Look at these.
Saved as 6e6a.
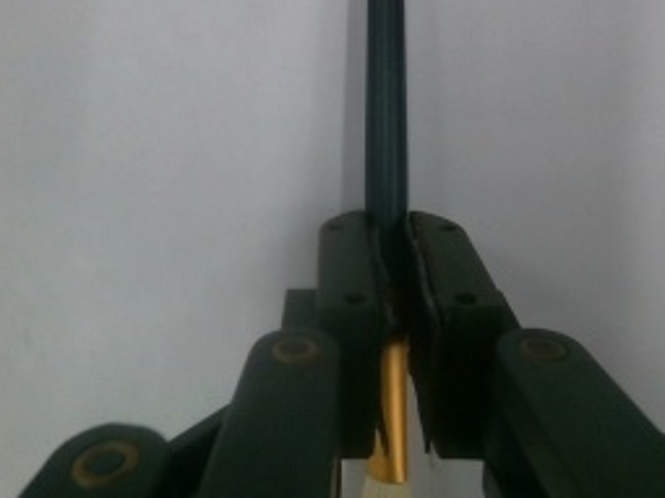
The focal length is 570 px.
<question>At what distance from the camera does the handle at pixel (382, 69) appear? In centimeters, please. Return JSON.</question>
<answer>{"estimate_cm": 9.8}</answer>
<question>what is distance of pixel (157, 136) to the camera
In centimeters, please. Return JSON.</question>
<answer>{"estimate_cm": 10.8}</answer>
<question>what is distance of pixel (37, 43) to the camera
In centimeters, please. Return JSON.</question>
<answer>{"estimate_cm": 10.6}</answer>
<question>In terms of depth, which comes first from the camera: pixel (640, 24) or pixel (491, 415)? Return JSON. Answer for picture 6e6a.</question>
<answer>{"estimate": "pixel (491, 415)"}</answer>
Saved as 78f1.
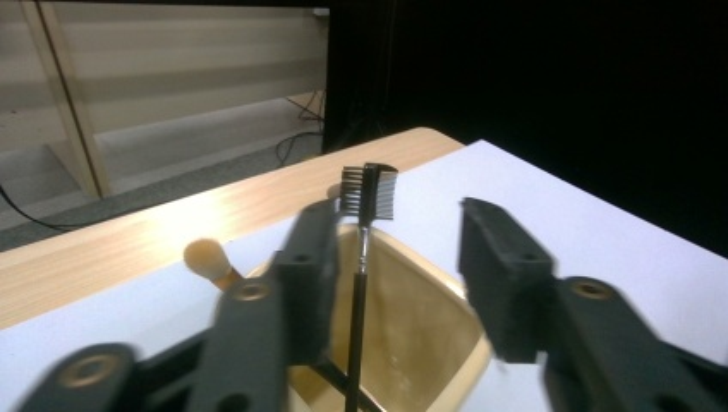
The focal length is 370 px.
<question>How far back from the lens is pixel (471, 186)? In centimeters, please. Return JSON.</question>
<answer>{"estimate_cm": 44.0}</answer>
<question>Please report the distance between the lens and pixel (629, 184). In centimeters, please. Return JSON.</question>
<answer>{"estimate_cm": 94.9}</answer>
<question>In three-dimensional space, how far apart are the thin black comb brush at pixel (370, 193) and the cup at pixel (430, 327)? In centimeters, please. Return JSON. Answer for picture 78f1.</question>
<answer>{"estimate_cm": 6.6}</answer>
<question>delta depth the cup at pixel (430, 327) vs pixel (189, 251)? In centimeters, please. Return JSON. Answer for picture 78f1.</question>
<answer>{"estimate_cm": 5.3}</answer>
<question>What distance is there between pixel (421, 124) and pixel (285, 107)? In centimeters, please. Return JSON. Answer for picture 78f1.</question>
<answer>{"estimate_cm": 84.1}</answer>
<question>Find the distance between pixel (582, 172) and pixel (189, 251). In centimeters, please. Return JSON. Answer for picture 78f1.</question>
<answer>{"estimate_cm": 112.1}</answer>
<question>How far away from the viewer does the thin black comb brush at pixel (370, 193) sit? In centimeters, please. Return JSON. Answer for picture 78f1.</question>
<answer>{"estimate_cm": 16.1}</answer>
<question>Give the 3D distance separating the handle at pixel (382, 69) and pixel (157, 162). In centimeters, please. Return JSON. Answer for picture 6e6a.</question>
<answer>{"estimate_cm": 4.6}</answer>
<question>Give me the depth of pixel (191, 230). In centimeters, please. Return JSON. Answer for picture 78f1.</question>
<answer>{"estimate_cm": 33.3}</answer>
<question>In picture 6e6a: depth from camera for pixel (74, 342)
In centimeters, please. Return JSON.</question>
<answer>{"estimate_cm": 10.9}</answer>
